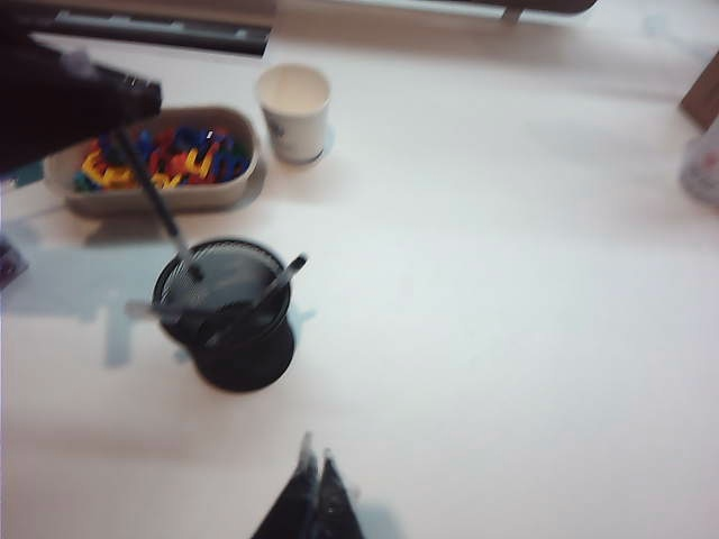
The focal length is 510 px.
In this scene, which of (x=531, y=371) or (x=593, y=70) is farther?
(x=593, y=70)

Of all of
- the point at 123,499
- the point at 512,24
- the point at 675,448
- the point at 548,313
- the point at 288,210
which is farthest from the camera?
the point at 512,24

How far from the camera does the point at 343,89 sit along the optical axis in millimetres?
614

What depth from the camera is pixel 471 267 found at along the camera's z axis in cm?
48.7

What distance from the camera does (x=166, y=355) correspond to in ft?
1.38

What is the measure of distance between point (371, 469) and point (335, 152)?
1.083ft

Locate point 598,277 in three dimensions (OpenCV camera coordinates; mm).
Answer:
(221, 9, 489)

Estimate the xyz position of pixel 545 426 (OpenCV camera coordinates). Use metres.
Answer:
(0.143, 0.126, 0.408)

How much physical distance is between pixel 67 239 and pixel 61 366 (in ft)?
0.42

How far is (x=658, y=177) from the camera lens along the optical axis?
0.57 m

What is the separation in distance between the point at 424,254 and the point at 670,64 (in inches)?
18.62

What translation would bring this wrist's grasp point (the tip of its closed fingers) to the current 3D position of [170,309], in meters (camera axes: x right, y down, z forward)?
(-0.118, -0.010, 0.236)

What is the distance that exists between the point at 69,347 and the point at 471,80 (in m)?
0.53

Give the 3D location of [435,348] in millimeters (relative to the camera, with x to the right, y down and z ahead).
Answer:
(59, 69, 439)

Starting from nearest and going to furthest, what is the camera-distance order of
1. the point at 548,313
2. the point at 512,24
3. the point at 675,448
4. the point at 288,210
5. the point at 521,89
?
the point at 675,448 → the point at 548,313 → the point at 288,210 → the point at 521,89 → the point at 512,24

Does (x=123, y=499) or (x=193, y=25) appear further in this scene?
(x=193, y=25)

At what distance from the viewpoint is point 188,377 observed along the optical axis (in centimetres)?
41.2

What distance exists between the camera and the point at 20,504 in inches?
14.04

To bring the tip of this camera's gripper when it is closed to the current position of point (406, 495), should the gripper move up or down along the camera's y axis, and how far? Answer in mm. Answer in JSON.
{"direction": "down", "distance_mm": 129}

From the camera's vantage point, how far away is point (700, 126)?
0.61m

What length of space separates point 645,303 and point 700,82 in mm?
309

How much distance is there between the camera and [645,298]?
0.48 metres

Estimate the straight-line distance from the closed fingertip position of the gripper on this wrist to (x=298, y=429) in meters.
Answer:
0.32

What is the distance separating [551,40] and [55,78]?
2.125 ft

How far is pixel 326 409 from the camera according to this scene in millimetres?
405

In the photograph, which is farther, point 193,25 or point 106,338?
point 193,25

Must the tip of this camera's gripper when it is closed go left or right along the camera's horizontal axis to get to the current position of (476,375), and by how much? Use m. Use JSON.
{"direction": "right", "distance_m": 0.102}
